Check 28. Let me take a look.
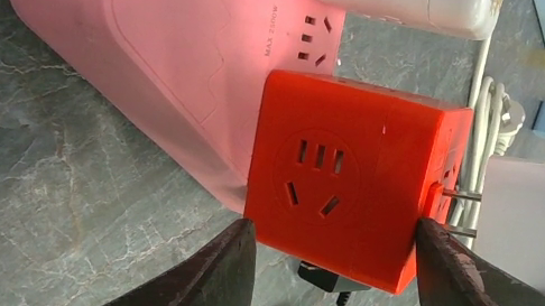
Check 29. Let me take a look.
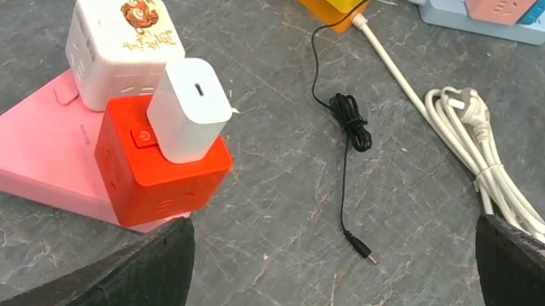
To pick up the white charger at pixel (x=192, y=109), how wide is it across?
4.5cm or so.

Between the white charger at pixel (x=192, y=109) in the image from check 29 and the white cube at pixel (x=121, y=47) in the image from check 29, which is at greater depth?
The farther one is the white cube.

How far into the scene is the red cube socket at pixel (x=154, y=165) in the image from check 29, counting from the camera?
That's 26.9cm.

